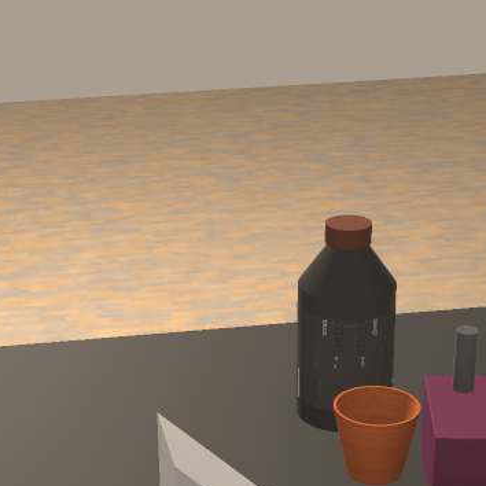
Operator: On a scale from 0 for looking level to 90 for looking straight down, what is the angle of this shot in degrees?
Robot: 21°.
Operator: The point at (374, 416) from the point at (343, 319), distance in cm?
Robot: 6.5 cm.
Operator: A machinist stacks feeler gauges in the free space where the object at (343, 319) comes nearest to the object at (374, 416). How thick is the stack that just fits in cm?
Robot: 2.5 cm.
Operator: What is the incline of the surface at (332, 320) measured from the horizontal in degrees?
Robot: 89°.
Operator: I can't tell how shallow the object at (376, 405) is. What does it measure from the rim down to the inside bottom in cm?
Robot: 4.4 cm.
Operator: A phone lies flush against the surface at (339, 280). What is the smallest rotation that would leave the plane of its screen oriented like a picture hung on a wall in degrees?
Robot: 36°.
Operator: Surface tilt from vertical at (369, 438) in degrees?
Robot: 11°.
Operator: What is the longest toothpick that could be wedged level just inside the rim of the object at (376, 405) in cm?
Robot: 4.9 cm.
